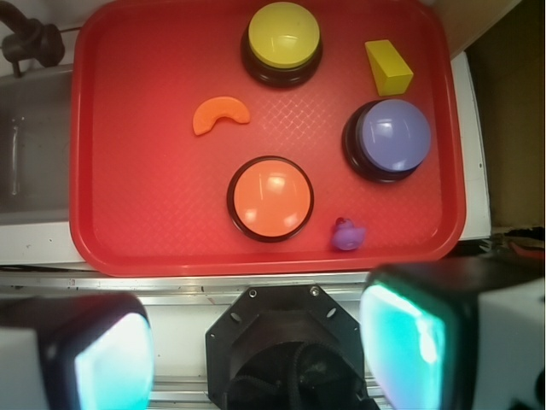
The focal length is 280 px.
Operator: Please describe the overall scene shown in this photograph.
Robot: A red tray holds three round buttons with dark bases, coloured yellow, orange and purple, along with a yellow block, an orange curved piece and a small purple object. Part of a sink is visible to the left of the tray. Two gripper fingers with glowing turquoise surfaces appear at the bottom, on either side of a black mounting piece.
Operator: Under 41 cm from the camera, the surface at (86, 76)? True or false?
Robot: True.
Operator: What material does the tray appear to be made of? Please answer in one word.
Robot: Plastic
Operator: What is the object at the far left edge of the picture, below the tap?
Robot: A grey sink basin
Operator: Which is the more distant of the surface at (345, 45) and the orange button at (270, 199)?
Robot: surface at (345, 45)
